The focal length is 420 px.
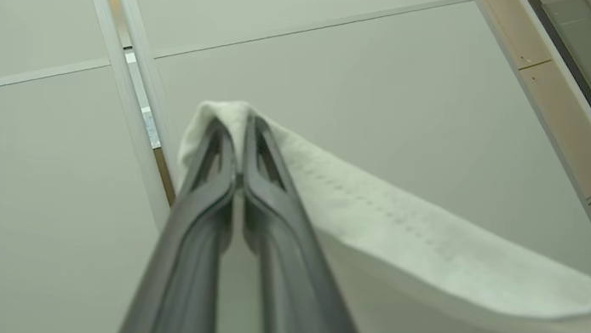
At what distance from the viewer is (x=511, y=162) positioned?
1180mm

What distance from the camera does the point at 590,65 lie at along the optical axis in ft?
11.640

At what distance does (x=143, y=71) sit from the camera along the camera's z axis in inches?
31.73

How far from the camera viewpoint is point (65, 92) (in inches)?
28.58

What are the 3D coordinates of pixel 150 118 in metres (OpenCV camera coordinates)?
(-0.290, -0.094, 0.797)

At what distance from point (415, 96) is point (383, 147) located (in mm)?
189

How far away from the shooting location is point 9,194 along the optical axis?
651mm

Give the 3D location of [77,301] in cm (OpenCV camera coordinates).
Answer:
(-35.9, 22.6, 67.0)

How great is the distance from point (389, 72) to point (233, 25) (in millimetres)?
423

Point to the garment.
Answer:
(444, 255)

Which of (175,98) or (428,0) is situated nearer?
(175,98)

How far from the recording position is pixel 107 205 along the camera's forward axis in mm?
721

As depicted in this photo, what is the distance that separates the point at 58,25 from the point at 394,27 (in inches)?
33.62

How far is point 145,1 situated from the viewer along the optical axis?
2.770 feet

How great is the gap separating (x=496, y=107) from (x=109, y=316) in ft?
3.595

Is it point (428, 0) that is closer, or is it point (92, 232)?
point (92, 232)

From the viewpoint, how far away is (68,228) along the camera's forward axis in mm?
684

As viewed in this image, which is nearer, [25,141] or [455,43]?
[25,141]
